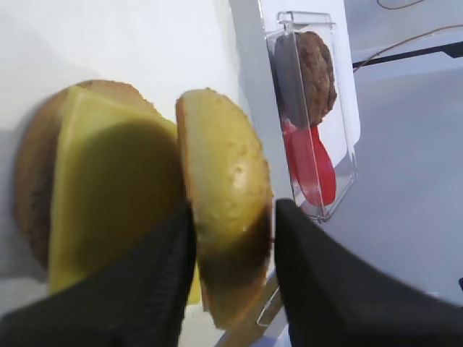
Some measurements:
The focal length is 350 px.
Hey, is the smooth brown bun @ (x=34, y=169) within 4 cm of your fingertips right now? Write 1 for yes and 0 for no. 0
